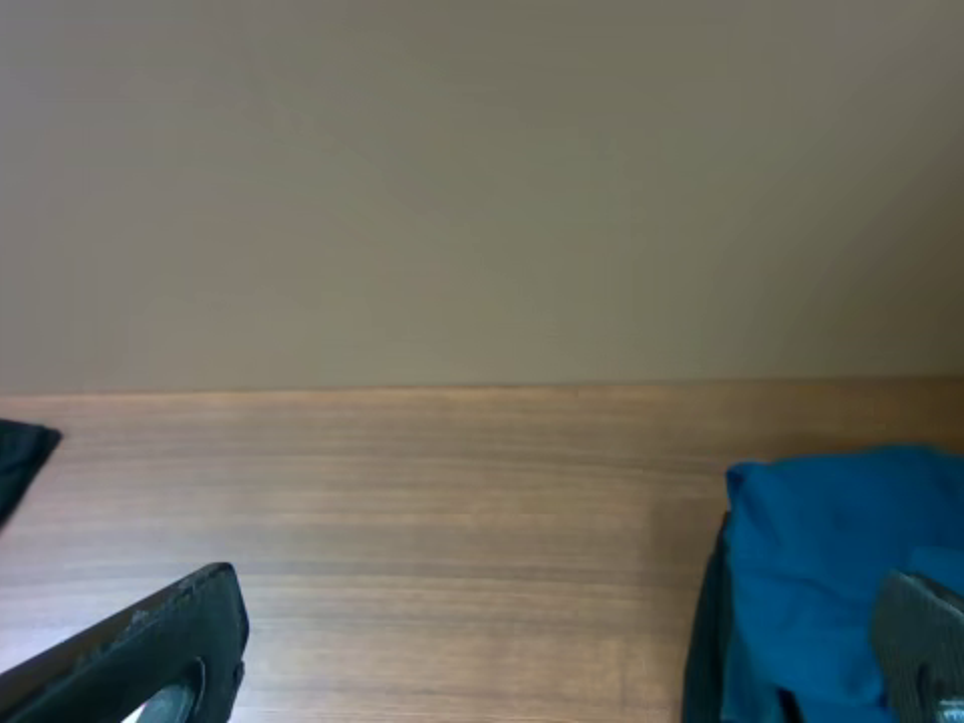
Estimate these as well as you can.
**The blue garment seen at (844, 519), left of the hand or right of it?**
right

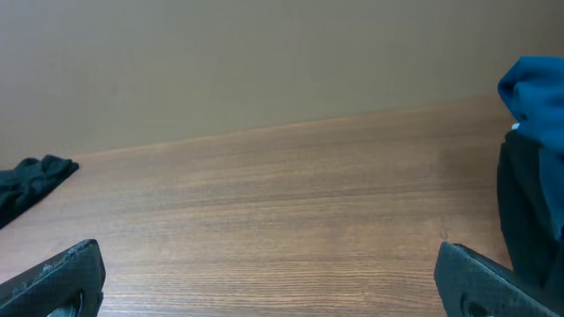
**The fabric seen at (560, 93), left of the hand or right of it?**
right

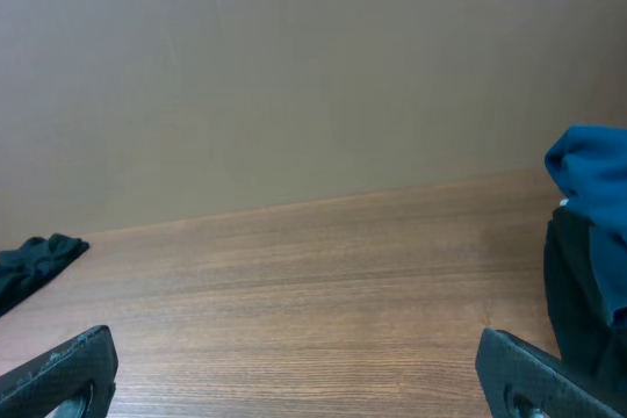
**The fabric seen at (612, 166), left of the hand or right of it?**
right

